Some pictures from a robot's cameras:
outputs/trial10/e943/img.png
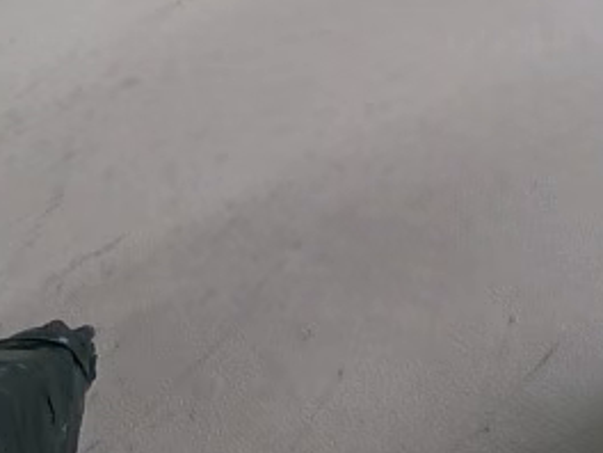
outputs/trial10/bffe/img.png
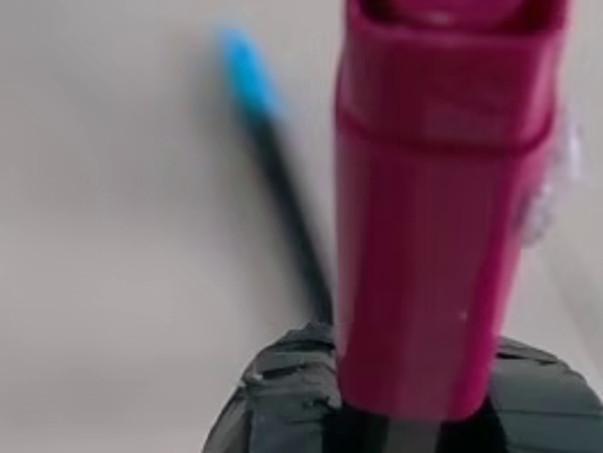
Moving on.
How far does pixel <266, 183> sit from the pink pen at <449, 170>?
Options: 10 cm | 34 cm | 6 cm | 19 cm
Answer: 19 cm
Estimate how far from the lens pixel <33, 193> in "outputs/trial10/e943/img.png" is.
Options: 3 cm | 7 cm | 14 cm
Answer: 14 cm
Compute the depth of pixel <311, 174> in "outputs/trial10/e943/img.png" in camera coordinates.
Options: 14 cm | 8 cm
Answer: 14 cm
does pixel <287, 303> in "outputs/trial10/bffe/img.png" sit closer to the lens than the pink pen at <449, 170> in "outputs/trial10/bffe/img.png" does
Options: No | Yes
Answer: No
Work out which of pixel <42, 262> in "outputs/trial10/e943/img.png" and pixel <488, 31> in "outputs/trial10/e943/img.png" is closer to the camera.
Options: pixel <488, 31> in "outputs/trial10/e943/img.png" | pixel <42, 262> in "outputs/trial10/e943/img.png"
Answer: pixel <42, 262> in "outputs/trial10/e943/img.png"
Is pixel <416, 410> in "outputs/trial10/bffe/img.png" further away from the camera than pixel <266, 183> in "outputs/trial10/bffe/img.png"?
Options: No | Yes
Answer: No
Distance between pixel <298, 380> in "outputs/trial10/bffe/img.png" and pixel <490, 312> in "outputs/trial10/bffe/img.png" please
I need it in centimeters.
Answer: 2 cm
